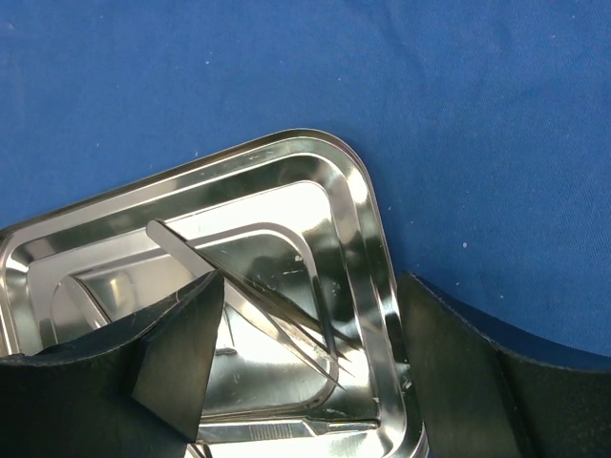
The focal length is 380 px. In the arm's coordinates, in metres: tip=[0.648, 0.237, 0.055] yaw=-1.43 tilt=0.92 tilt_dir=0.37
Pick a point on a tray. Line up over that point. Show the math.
Tray: at (279, 207)
Spot straight below the gripper: (324, 275)
Gap right in the image ≈ -0.021 m
Gap up in the image ≈ 0.030 m
Image right, in the arm's axes = (cos(yaw), sin(yaw)) = (cos(-1.43), sin(-1.43)) = (0.140, -0.990)
Image up, in the arm's axes = (-sin(yaw), cos(yaw)) = (0.990, 0.140)
Move = gap right · image right + gap up · image up = -0.021 · (0.140, -0.990) + 0.030 · (0.990, 0.140) = (0.027, 0.025) m
Target = tip + move = (0.648, 0.237) + (0.027, 0.025) = (0.675, 0.262) m
Distance to move = √(0.027² + 0.025²) = 0.037 m
Lined up already (within 0.02 m)? 0.037 ≥ 0.02, so no
